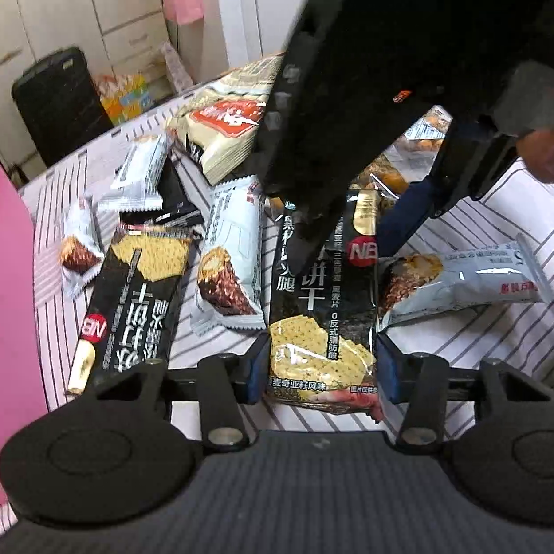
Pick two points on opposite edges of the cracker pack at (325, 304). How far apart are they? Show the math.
Real size ≈ 4.9 cm
Opposite edges: (270, 306), (376, 304)
Size in the image = sqrt((376 - 270)^2 + (306 - 304)^2) = 106 px
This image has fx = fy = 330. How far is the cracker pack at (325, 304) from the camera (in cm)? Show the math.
Distance from the camera = focal length * real size / size in the image = 330 * 4.9 / 106 = 15.3 cm
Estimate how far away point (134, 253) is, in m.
0.181
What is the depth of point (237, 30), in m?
0.987
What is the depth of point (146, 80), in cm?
134.6
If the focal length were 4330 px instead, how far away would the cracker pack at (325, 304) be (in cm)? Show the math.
Distance from the camera = focal length * real size / size in the image = 4330 * 4.9 / 106 = 200.2 cm
